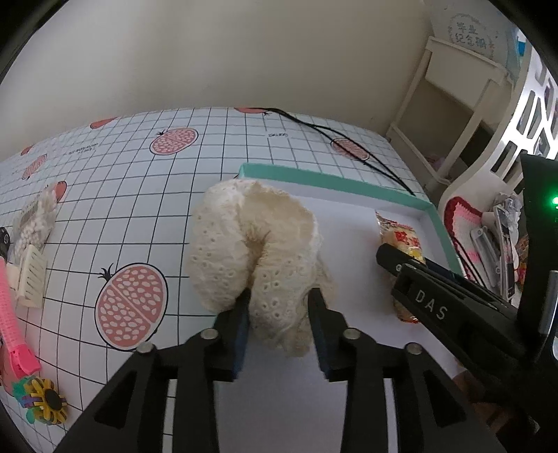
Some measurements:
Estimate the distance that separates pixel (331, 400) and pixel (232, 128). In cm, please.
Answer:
They're about 32.9 centimetres apart.
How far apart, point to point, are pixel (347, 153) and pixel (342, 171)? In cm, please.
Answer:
Estimated: 5.7 centimetres.
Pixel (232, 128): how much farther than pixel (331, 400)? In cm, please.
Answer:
Approximately 16.0 centimetres.
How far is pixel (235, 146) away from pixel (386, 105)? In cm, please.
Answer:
Somewhere around 40.2 centimetres.
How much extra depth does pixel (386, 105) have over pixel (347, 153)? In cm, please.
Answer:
Approximately 10.2 centimetres.
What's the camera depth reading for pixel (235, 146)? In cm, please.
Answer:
The camera is 24.7 centimetres from pixel (235, 146).
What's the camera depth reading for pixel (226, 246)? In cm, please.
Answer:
I'd say 9.9 centimetres.
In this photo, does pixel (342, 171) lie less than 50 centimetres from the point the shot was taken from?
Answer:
Yes.
